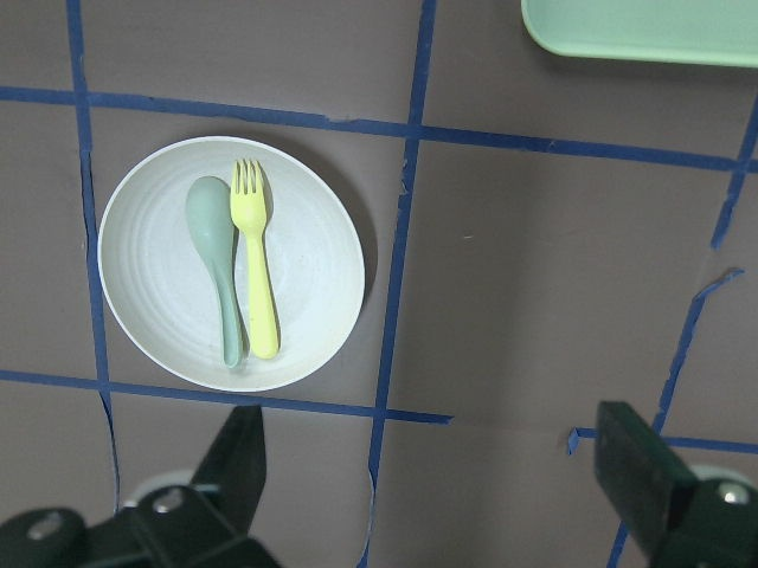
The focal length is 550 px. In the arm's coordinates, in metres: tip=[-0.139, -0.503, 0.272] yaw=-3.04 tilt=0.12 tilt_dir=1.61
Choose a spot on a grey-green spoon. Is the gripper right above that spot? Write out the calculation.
Grey-green spoon: pixel (209, 221)
Where the gripper would land: (414, 217)
Offset right in the picture ≈ -0.150 m
Offset up in the picture ≈ 0.003 m
Picture right, in the arm's axes = (cos(yaw), sin(yaw)) = (cos(-3.04), sin(-3.04)) = (-0.995, -0.101)
Picture up, in the arm's axes = (-sin(yaw), cos(yaw)) = (0.101, -0.995)
Move = offset right × picture right + offset up × picture up = -0.150 × (-0.995, -0.101) + 0.003 × (0.101, -0.995) = (0.150, 0.012) m
New position = tip + move = (-0.139, -0.503) + (0.150, 0.012) = (0.011, -0.491) m
Length of the move = √(0.150² + 0.012²) = 0.150 m
Lined up (within 0.02 m)? 0.150 ≥ 0.02, so no
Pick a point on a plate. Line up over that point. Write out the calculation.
Plate: pixel (159, 290)
Where the gripper would land: (414, 217)
Offset right in the picture ≈ -0.201 m
Offset up in the picture ≈ -0.054 m
Picture right, in the arm's axes = (cos(yaw), sin(yaw)) = (cos(-3.04), sin(-3.04)) = (-0.995, -0.101)
Picture up, in the arm's axes = (-sin(yaw), cos(yaw)) = (0.101, -0.995)
Move = offset right × picture right + offset up × picture up = -0.201 × (-0.995, -0.101) + (-0.054) × (0.101, -0.995) = (0.195, 0.074) m
New position = tip + move = (-0.139, -0.503) + (0.195, 0.074) = (0.056, -0.429) m
Length of the move = √(0.195² + 0.074²) = 0.209 m
Lined up before moving (within 0.02 m)? 0.209 ≥ 0.02, so no
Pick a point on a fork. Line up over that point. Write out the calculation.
Fork: pixel (249, 200)
Where the gripper would land: (414, 217)
Offset right in the picture ≈ -0.120 m
Offset up in the picture ≈ 0.018 m
Picture right, in the arm's axes = (cos(yaw), sin(yaw)) = (cos(-3.04), sin(-3.04)) = (-0.995, -0.101)
Picture up, in the arm's axes = (-sin(yaw), cos(yaw)) = (0.101, -0.995)
Move = offset right × picture right + offset up × picture up = -0.120 × (-0.995, -0.101) + 0.018 × (0.101, -0.995) = (0.121, -0.006) m
New position = tip + move = (-0.139, -0.503) + (0.121, -0.006) = (-0.018, -0.509) m
Length of the move = √(0.121² + (-0.006)²) = 0.121 m
Lined up before moving (within 0.02 m)? 0.121 ≥ 0.02, so no
